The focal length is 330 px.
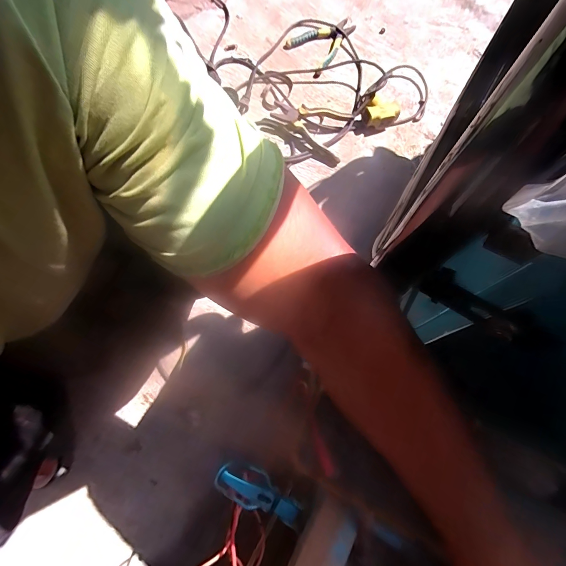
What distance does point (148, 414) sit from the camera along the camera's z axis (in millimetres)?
617

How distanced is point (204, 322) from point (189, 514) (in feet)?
1.125

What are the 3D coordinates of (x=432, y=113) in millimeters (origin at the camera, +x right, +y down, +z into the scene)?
(395, -448, 882)

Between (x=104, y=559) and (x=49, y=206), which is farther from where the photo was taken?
(x=104, y=559)

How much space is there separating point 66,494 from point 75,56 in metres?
0.697

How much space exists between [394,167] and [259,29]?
1.667 feet

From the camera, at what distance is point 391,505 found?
31.4 centimetres

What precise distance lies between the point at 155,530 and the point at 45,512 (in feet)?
0.607

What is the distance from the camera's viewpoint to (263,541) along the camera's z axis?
47.6 centimetres

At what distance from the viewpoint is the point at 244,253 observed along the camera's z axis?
0.181 metres

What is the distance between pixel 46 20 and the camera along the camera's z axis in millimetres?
125

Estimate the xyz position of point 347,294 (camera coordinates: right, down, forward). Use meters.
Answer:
(0.041, 0.007, 0.209)

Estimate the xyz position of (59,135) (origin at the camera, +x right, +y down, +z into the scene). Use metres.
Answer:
(-0.100, -0.066, 0.149)

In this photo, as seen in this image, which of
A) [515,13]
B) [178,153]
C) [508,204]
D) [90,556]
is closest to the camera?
[508,204]

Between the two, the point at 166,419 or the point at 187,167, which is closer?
the point at 187,167

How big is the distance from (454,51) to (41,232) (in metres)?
1.140

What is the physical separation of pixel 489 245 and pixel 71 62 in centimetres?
19.9

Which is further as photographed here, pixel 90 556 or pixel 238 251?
pixel 90 556

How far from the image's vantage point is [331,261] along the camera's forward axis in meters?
0.204

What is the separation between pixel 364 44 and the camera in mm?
896

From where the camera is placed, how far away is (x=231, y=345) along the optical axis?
0.671 meters

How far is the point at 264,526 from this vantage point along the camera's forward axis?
0.487 meters

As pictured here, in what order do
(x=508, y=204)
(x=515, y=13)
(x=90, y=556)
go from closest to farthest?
1. (x=508, y=204)
2. (x=515, y=13)
3. (x=90, y=556)
